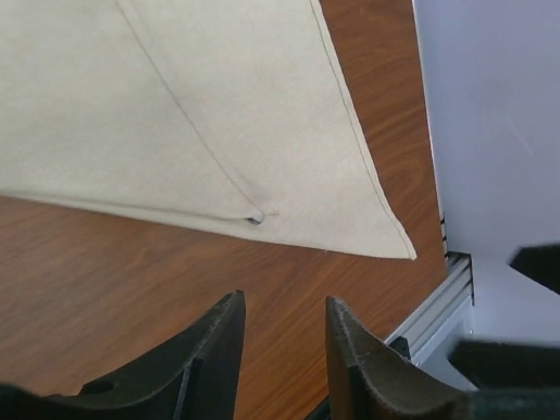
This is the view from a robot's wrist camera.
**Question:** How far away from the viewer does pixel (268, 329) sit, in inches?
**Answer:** 16.1 in

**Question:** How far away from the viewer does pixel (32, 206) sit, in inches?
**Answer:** 10.8 in

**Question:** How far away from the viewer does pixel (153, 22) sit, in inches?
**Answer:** 12.3 in

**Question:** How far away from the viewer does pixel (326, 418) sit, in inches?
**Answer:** 18.4 in

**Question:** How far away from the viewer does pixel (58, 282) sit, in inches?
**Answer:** 11.3 in

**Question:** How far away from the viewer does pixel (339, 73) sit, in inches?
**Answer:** 17.2 in

